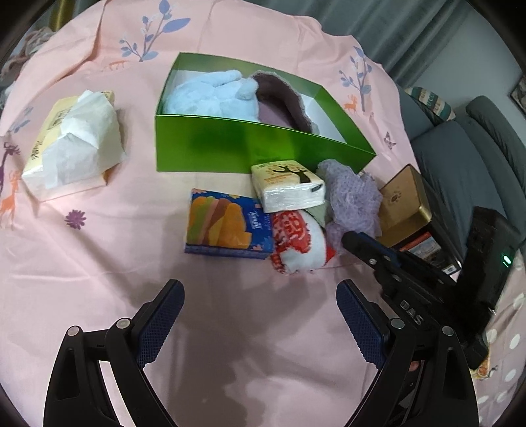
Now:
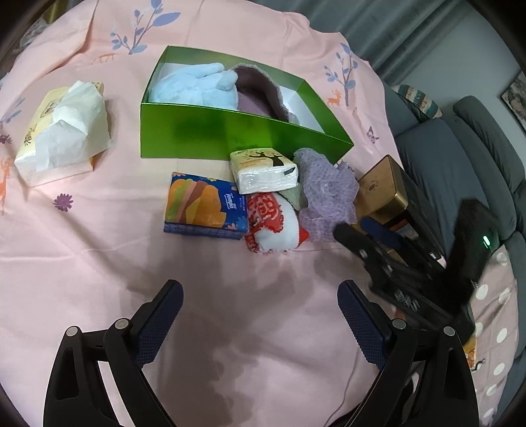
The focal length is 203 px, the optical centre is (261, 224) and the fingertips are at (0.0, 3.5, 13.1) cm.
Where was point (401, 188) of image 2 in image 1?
[424, 199]
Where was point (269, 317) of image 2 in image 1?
[287, 333]
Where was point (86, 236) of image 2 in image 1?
[102, 257]
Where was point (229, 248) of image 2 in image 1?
[254, 269]
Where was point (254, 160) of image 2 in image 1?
[279, 176]
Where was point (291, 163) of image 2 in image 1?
[318, 178]
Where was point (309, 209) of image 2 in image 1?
[335, 222]
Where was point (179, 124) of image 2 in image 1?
[196, 137]
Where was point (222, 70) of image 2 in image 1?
[240, 77]
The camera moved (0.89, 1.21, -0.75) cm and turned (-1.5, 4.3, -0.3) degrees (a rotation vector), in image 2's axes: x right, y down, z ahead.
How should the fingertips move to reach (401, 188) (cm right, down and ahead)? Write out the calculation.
In image 1: (424, 199)
Lens distortion: too large to triangulate
Depth by eye: about 21.3 cm
Right of the camera: about 18.1 cm
Down from the camera: about -4.6 cm
Offset = (right, down, depth) - fingertips = (18.1, -4.6, 21.3) - (0.0, 3.5, 13.1) = (18.1, -8.1, 8.2) cm
Between the fingers? no
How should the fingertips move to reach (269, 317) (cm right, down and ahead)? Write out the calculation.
In image 1: (287, 333)
Lens distortion: too large to triangulate
Depth by eye: about 16.3 cm
Right of the camera: about 0.7 cm
Down from the camera: about 8.0 cm
Offset = (right, down, depth) - fingertips = (0.7, 8.0, 16.3) - (0.0, 3.5, 13.1) = (0.7, 4.5, 3.2) cm
Between the fingers? no
